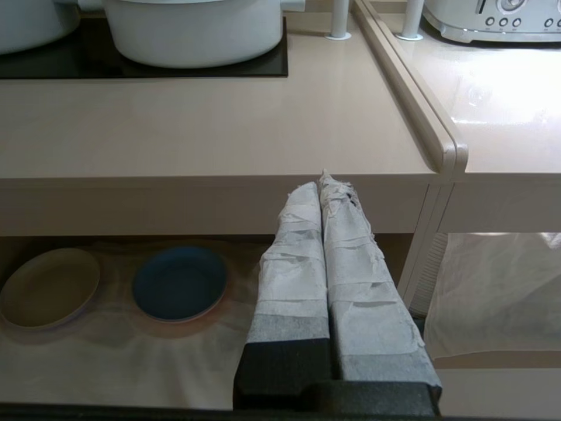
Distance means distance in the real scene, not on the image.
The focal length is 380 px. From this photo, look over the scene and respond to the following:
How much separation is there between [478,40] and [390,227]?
473 millimetres

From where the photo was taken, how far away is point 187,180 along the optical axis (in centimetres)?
39.1

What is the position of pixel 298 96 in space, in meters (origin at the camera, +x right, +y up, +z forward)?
(0.025, 0.161, 0.529)

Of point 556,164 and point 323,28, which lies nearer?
point 556,164

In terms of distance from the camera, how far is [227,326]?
702 mm

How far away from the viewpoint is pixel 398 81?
0.529m

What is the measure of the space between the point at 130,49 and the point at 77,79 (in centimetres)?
9.4

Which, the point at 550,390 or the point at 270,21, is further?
the point at 550,390

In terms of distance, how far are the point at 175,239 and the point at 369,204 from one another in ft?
1.890

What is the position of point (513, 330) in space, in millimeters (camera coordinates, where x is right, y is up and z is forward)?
(466, -240, 732)

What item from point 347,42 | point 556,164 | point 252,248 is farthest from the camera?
point 252,248

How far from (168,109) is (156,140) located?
81mm

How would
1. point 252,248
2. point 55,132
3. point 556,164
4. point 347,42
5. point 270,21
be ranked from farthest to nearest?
1. point 252,248
2. point 347,42
3. point 270,21
4. point 55,132
5. point 556,164

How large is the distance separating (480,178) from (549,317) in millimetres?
508

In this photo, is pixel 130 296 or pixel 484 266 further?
pixel 130 296

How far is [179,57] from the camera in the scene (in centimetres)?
58.0

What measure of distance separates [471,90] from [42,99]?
623 mm

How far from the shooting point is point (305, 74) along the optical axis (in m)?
0.589

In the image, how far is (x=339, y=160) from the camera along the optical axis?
1.326 feet

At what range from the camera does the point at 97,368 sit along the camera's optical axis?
26.60 inches

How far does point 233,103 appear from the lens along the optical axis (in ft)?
1.682

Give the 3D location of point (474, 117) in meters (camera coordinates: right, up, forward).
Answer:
(0.254, 0.122, 0.482)

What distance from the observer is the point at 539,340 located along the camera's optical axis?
727 millimetres
